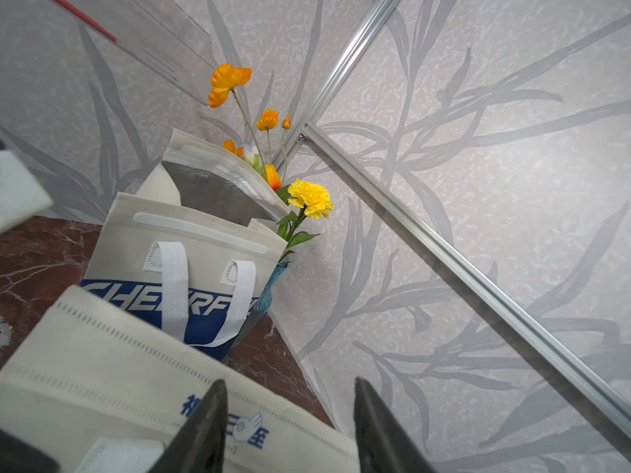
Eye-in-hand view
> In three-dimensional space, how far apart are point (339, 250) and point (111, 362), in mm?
approx. 555 mm
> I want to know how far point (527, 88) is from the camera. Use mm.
approx. 500 mm
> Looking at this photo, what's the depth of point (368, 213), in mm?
approx. 617 mm
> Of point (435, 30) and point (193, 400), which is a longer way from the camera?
point (435, 30)
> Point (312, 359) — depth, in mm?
approx. 637 mm
